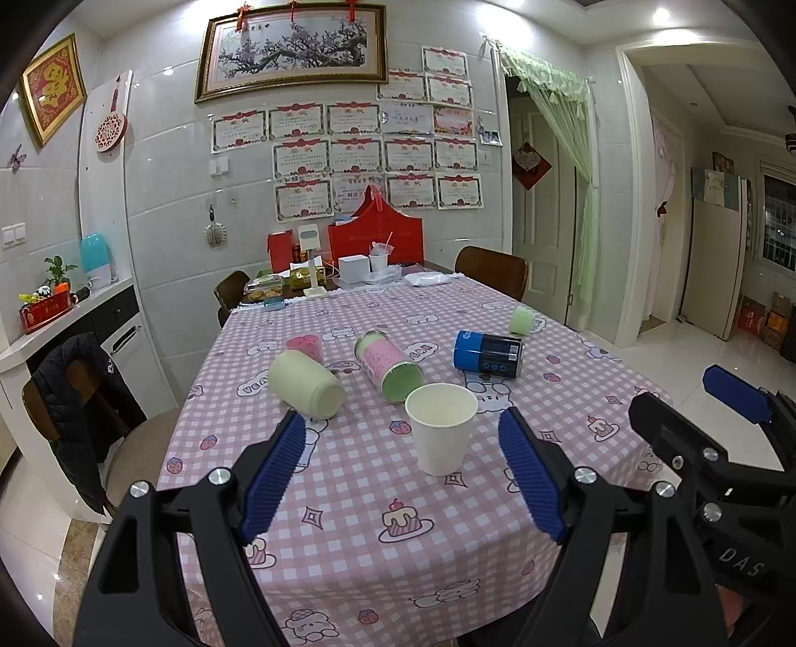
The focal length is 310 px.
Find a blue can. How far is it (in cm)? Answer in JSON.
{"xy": [476, 351], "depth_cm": 47.5}
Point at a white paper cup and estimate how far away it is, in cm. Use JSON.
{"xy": [441, 412], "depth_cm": 33.1}
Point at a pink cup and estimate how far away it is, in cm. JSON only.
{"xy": [311, 344], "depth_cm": 49.0}
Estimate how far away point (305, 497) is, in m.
0.286
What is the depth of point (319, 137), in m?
1.201
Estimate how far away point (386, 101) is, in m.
1.217
